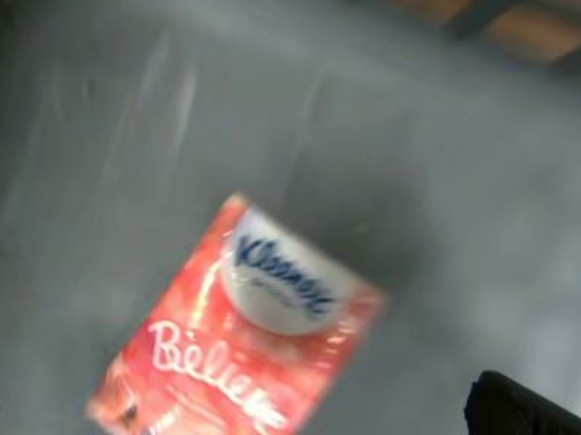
lateral correction for the basket at [528, 215]: Right 12.1 cm
the basket at [528, 215] depth along approach from fingertips: 10.7 cm
